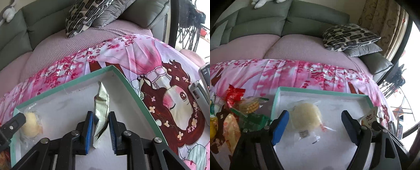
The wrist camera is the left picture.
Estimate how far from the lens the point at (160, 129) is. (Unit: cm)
I'd estimate 13.5 centimeters.
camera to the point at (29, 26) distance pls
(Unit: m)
0.635 meters from the camera.
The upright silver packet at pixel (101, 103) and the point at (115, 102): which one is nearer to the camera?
Pretty sure it's the upright silver packet at pixel (101, 103).
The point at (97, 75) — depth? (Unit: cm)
I'd say 22.0 centimeters.
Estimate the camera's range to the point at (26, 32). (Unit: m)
Estimated at 0.644 meters.
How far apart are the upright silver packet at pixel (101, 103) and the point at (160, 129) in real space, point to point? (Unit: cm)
Roughly 10.9 centimeters.
